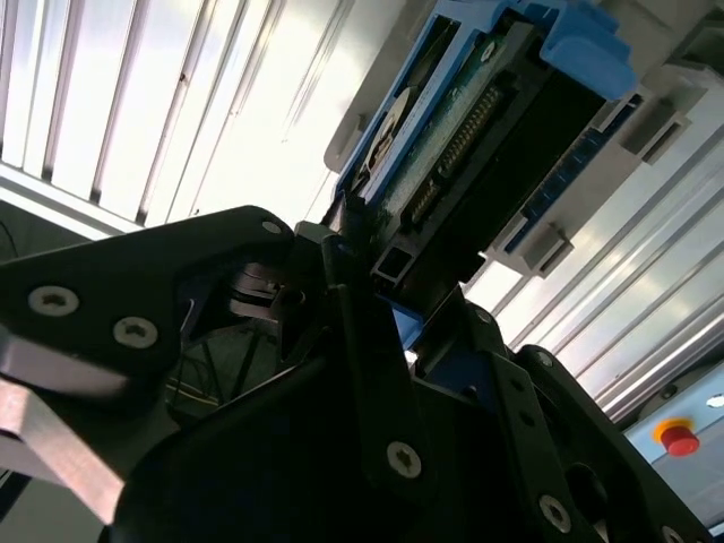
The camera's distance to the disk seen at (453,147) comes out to 10.4 cm.
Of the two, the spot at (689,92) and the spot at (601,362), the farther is the spot at (601,362).
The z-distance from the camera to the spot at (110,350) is 6.3 cm.
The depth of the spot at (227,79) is 32.3 cm.
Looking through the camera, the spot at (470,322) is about 11.9 cm away.
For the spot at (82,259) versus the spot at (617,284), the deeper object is the spot at (617,284).
